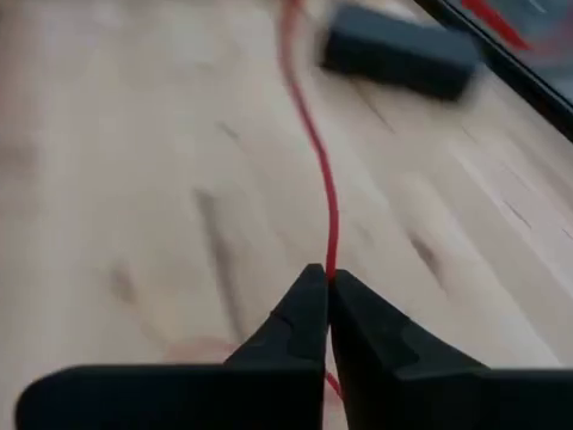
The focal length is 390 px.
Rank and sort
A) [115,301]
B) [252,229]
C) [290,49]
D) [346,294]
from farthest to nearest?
[290,49], [252,229], [115,301], [346,294]

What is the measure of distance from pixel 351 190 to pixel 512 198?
0.442 ft

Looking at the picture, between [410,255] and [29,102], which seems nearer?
[410,255]

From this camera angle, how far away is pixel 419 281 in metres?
0.242

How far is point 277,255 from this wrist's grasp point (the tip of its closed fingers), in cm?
13.2

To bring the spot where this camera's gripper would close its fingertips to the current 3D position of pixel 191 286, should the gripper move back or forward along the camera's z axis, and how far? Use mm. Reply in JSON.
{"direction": "forward", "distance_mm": 109}

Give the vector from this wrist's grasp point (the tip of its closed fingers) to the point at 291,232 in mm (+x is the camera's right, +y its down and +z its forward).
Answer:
(-9, -8, 143)

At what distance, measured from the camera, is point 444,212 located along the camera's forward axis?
0.284m

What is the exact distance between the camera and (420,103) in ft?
1.215

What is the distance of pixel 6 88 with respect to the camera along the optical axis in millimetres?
299

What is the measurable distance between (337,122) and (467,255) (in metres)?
0.151

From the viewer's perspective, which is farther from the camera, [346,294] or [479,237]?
[479,237]

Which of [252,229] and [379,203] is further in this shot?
[379,203]

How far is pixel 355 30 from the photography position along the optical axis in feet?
1.184

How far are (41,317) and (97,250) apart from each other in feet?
0.147

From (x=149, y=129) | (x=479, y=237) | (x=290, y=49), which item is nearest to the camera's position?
(x=479, y=237)

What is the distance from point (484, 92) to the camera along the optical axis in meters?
0.401

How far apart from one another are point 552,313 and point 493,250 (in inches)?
2.05

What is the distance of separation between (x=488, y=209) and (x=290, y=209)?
15.5cm

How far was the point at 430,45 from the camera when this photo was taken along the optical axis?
0.363 meters

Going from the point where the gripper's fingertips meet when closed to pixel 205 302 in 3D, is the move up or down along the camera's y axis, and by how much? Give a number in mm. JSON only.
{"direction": "down", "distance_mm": 29}

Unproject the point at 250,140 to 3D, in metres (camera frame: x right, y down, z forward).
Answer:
(-0.028, -0.058, 0.302)

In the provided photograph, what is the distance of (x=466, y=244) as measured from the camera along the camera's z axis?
267mm

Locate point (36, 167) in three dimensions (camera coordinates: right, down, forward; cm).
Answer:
(-16.5, -3.1, 25.5)

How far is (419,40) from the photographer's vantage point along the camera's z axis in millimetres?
368

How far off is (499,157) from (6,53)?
0.433 metres

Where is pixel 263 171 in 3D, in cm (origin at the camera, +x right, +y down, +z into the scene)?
(-1.7, -3.2, 28.2)
